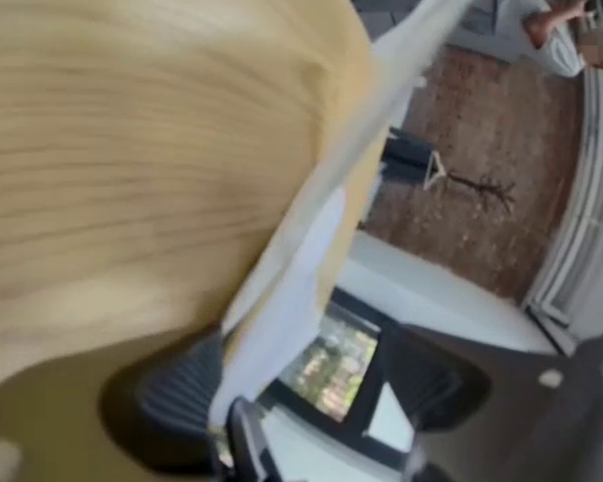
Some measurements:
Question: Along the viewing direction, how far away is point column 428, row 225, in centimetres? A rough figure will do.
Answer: 211 cm

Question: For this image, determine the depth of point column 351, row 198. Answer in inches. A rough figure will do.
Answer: 13 in

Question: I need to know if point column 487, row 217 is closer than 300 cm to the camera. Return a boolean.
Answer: true

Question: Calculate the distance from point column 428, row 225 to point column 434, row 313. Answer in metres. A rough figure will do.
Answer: 1.27 m

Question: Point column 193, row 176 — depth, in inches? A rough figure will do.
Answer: 4 in

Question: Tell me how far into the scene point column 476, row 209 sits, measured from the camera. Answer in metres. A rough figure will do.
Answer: 1.80 m

